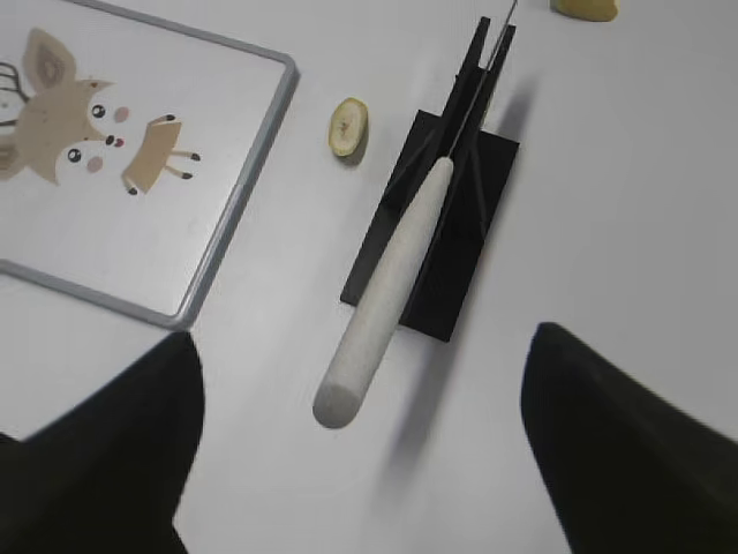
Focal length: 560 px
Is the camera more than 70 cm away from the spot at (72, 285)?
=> No
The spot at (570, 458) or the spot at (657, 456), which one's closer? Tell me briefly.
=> That would be the spot at (657, 456).
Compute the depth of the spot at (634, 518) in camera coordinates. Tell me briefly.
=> The depth is 7.8 cm.
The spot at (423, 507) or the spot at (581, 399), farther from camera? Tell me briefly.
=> The spot at (423, 507) is further.
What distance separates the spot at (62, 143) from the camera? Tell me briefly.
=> I'd estimate 42.2 cm.
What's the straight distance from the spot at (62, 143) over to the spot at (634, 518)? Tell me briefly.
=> Around 45.0 cm, point to point.
